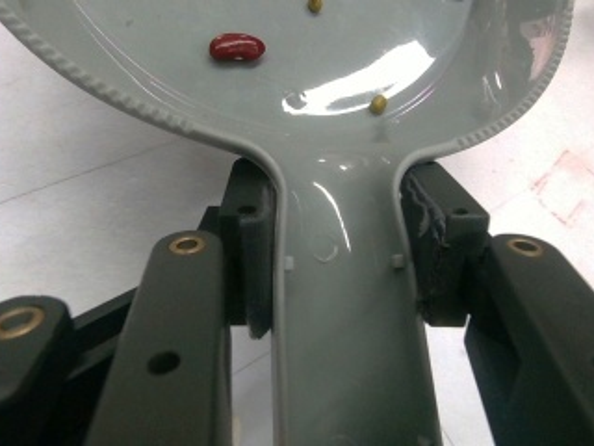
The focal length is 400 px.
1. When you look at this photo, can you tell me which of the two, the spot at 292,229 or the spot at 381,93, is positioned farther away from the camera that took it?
the spot at 381,93
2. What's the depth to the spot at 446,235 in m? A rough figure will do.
0.07 m
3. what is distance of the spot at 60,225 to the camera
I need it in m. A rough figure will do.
0.15 m
